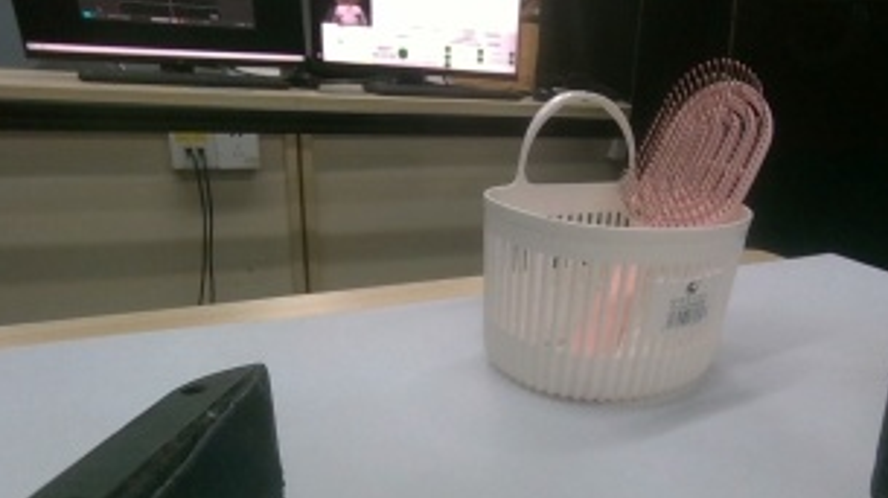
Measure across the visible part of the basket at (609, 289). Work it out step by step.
True size ~ 14.1 cm
Edges: (484, 221), (731, 286)
Size in the image = sqrt((731 - 484)**2 + (286 - 221)**2) = 255 px
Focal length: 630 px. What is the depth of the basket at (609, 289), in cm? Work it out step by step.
Depth = focal length * true size / size in the image = 630 * 14.1 / 255 = 34.8 cm
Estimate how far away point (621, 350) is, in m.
0.332
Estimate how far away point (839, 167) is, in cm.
121.1
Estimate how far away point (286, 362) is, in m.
0.364
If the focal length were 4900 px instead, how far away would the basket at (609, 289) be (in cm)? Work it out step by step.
Depth = focal length * true size / size in the image = 4900 * 14.1 / 255 = 270.9 cm
